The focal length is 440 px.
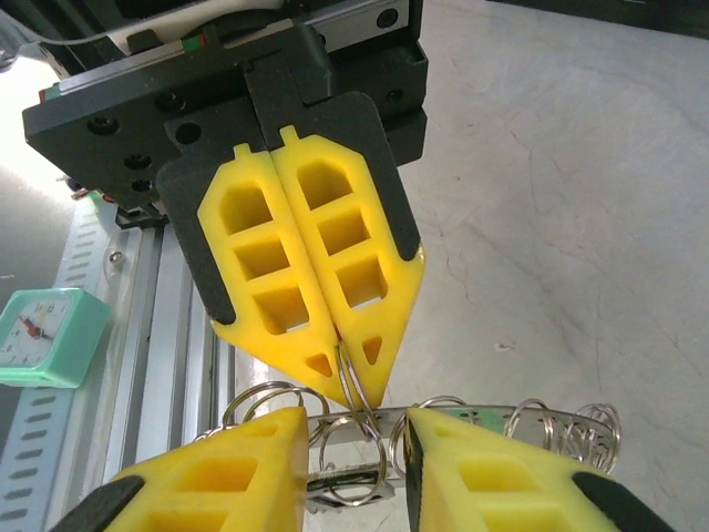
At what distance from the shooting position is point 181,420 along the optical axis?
26.4 centimetres

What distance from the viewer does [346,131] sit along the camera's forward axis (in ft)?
0.321

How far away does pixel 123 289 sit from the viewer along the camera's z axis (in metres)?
0.325

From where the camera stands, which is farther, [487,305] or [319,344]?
[487,305]

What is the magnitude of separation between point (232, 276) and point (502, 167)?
0.282 metres

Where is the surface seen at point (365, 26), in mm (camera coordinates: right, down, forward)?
(4, -64, 115)

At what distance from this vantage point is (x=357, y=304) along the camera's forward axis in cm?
11.3

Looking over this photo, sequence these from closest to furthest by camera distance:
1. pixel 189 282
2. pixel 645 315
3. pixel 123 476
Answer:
pixel 123 476
pixel 645 315
pixel 189 282

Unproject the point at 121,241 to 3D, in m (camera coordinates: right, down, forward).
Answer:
(-0.186, -0.022, 0.353)

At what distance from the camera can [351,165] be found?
97 mm

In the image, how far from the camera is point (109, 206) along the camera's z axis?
379 millimetres

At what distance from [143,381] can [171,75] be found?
240mm

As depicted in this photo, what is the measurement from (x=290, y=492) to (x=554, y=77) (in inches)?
16.04

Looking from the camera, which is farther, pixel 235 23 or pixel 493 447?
pixel 235 23

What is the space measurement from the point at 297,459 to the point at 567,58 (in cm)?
42.7

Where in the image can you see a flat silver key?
(345, 484)

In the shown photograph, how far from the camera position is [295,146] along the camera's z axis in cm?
9.6

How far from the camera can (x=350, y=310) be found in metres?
0.099
